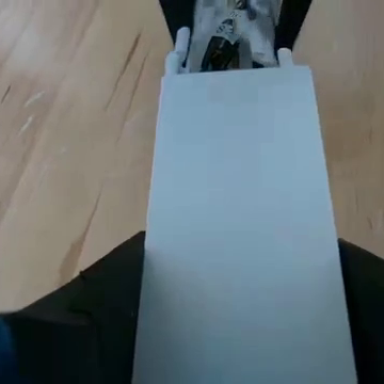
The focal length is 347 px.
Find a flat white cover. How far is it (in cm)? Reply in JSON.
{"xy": [239, 192], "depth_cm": 8.8}
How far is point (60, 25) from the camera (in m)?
0.205
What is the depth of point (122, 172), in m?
0.153
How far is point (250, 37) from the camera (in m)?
0.120
